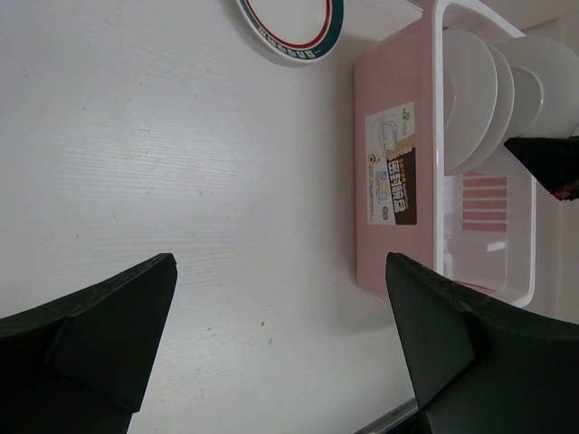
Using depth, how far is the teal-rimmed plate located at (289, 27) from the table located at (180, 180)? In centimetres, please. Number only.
24.1
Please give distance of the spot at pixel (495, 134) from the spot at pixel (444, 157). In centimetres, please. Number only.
6.4
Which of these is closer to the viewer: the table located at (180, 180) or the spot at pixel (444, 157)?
table located at (180, 180)
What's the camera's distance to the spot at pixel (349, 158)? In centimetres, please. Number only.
51.5
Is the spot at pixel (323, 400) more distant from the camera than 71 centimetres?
no
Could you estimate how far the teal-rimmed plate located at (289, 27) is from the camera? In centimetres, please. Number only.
43.6
